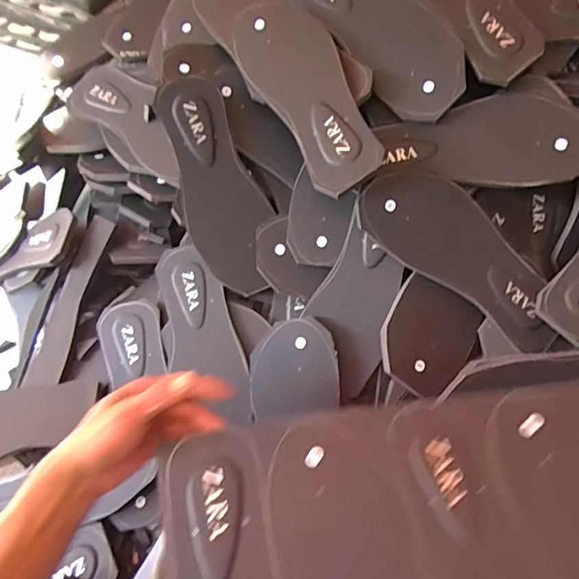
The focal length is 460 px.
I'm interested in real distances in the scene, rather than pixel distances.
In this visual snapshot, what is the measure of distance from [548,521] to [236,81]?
1.729ft

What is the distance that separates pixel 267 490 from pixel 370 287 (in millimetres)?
246

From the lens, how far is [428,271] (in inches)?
19.60

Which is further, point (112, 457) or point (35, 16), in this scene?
point (35, 16)

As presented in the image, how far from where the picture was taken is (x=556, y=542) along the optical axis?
31.2cm

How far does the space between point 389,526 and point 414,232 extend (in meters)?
0.29

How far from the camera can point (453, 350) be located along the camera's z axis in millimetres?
499

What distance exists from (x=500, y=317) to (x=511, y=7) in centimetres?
33.4

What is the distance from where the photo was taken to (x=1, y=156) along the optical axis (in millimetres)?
864

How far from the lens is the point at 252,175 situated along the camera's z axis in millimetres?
544

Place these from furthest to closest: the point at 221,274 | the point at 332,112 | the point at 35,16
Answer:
the point at 35,16
the point at 221,274
the point at 332,112

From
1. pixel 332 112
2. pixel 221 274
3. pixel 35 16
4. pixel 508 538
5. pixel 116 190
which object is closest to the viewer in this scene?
pixel 508 538

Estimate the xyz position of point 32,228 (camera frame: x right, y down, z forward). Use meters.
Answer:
(-0.349, -0.083, 0.630)

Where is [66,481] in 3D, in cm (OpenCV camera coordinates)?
(-16.6, 14.3, 34.5)

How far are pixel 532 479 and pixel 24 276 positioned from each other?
621 millimetres

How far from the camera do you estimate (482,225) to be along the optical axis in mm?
488

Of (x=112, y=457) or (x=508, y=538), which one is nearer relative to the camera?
(x=508, y=538)

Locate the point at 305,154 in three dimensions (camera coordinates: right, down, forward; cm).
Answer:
(1.7, -14.2, 48.9)

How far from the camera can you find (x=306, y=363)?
50.0 cm

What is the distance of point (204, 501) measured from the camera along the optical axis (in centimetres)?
33.8

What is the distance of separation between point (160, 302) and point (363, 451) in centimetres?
32.5

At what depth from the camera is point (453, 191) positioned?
486 mm
